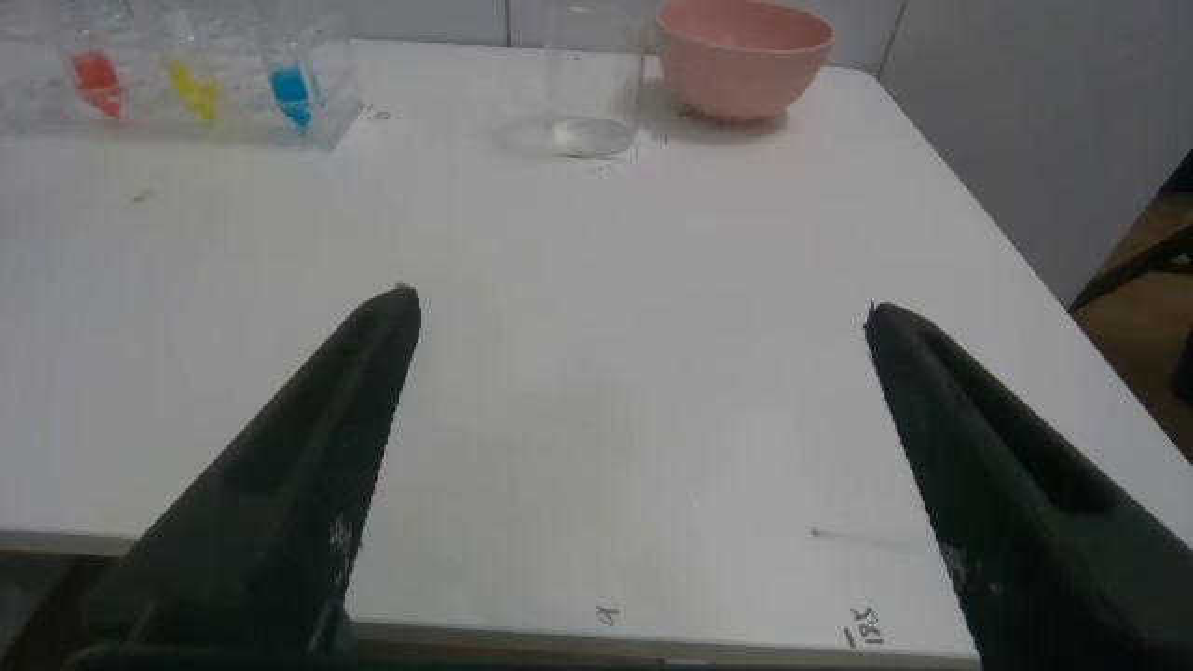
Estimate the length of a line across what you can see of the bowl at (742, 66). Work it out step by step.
True span ≈ 12.5 cm
Edges: (660, 60), (822, 60)
Span in pixels = 822 - 660 = 162 px
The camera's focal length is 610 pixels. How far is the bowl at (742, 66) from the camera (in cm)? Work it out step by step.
Depth = focal length * true span / span in pixels = 610 * 12.5 / 162 = 47.1 cm
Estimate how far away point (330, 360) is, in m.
0.10
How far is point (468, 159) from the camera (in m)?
0.46
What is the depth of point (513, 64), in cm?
60.7
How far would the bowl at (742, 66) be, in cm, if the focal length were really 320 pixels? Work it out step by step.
Depth = focal length * true span / span in pixels = 320 * 12.5 / 162 = 24.7 cm
